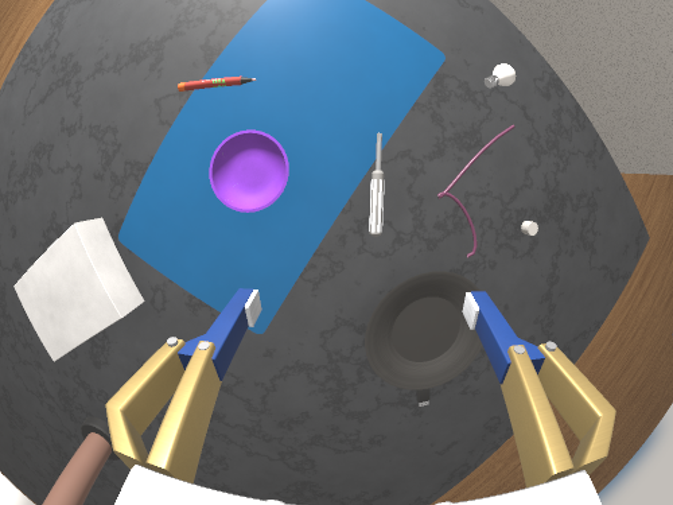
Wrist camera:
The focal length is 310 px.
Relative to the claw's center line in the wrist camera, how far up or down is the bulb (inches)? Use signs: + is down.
-5.9
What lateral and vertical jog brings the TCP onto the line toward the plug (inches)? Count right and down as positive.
(3.3, 10.2)
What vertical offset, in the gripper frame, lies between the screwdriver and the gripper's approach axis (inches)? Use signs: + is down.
-0.3
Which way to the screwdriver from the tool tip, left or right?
right
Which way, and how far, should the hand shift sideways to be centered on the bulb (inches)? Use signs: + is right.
6.6
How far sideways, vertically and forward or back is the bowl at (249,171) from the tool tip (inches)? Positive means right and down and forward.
(-4.7, -1.4, 7.3)
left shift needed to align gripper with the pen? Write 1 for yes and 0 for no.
1
